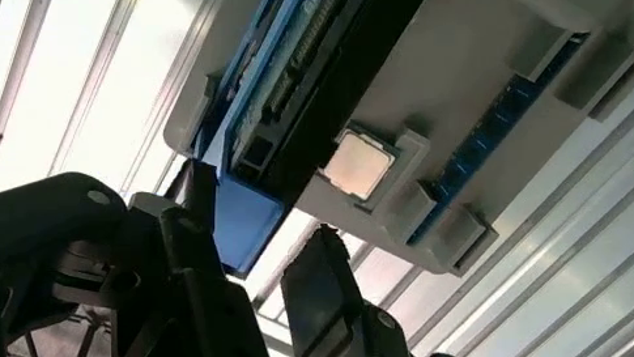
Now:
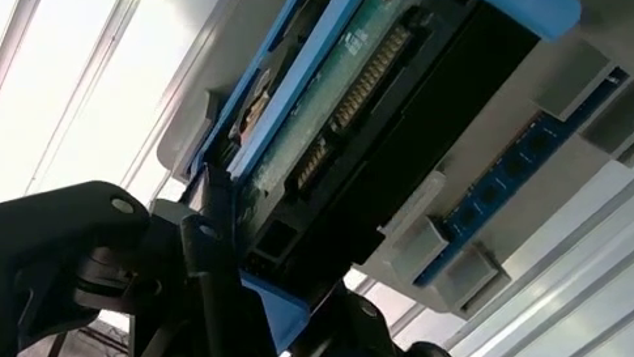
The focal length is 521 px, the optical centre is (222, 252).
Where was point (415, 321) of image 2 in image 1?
[413, 284]
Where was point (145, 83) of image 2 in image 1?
[148, 72]
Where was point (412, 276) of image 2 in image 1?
[405, 237]
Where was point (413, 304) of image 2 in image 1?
[411, 267]
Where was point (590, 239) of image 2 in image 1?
[576, 194]
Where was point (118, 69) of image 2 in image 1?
[122, 62]
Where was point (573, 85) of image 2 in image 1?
[540, 46]
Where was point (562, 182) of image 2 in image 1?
[543, 139]
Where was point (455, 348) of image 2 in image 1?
[456, 308]
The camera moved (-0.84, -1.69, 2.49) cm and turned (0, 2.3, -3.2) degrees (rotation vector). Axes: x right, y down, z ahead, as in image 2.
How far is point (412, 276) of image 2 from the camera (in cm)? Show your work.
In image 1: (405, 237)
Lens distortion: small
With the camera's turn undone = (405, 237) rotated by (0, -2.3, 3.2) degrees = (382, 247)
Disparity in x = 382 - 412 = -30 px
Pixels from centre = 382 - 222 = 160 px
Depth = (focal length * move right - pixels from centre * move ahead) / disparity = (521 * (-0.84) - 160 * 2.49) / (-30) = (-437.64 - 398.4) / (-30) = -836.04 / (-30) = 27.9 cm
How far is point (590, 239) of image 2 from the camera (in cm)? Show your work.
In image 1: (576, 194)
Lens distortion: small
With the camera's turn undone = (576, 194) rotated by (0, -2.3, 3.2) degrees = (549, 214)
Disparity in x = 549 - 590 = -41 px
Pixels from centre = 549 - 222 = 327 px
Depth = (focal length * move right - pixels from centre * move ahead) / disparity = (521 * (-0.84) - 327 * 2.49) / (-41) = (-437.64 - 814.23) / (-41) = -1251.87 / (-41) = 30.5 cm
